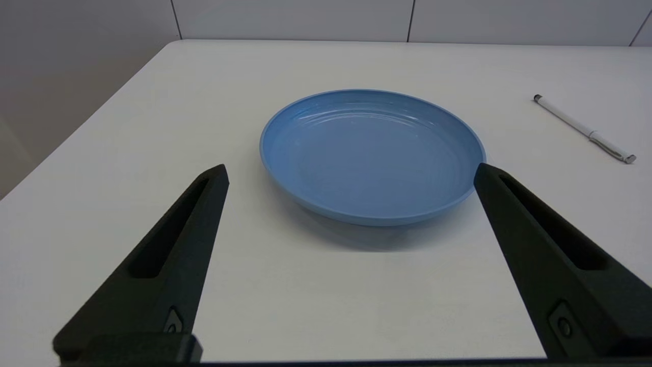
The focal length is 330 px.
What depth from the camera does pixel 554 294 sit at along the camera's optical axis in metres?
0.08

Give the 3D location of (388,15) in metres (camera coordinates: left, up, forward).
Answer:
(-0.100, 0.297, 0.562)

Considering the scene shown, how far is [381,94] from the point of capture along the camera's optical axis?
370 millimetres

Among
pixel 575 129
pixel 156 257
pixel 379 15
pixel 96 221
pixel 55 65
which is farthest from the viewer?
pixel 55 65

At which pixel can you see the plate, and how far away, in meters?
(371,153), 0.323 meters

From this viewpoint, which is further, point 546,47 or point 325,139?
point 546,47

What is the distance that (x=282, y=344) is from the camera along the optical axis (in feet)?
0.63

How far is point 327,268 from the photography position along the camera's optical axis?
23.0 cm

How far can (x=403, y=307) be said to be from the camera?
0.21 metres

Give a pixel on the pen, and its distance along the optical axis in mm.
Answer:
(582, 129), 368 mm

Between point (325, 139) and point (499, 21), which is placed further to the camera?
point (499, 21)

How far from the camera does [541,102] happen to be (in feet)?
1.37

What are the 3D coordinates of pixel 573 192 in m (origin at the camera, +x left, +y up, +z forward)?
(-0.218, -0.004, 0.293)

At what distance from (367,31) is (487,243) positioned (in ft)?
1.52

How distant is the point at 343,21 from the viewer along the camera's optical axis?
0.57 meters

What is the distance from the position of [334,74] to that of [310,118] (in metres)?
0.16

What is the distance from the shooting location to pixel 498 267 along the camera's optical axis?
0.762ft

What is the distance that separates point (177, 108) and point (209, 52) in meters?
0.19

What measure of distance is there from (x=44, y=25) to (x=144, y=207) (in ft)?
1.75
